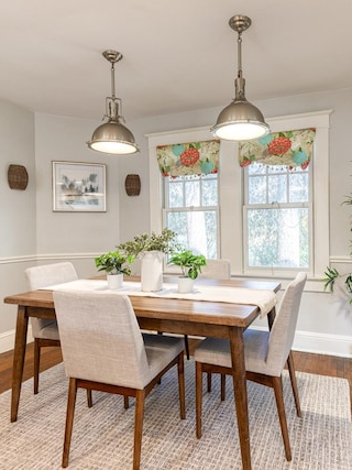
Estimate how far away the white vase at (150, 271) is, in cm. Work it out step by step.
Edge pixels: (152, 250), (150, 292)
Real size ≈ 27.0 cm
Size in the image = √((152 - 150)² + (292 - 250)²) = 42 px
Focal length ≈ 330 px
Depth = focal length · real size / size in the image = 330 · 27.0 / 42 = 212.1 cm
